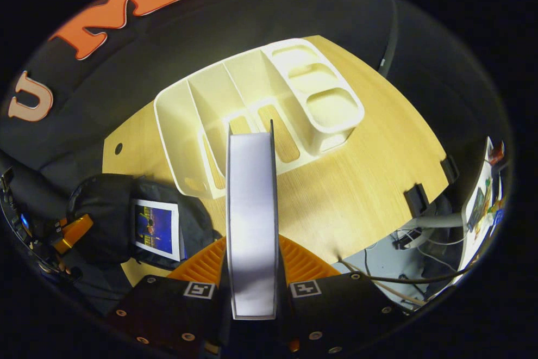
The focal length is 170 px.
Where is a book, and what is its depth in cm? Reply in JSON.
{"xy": [251, 212], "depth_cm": 10.3}
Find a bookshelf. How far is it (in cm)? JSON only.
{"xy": [247, 104], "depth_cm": 42.5}
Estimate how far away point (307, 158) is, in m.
0.359
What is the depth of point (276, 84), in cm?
32.2
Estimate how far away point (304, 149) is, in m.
0.366
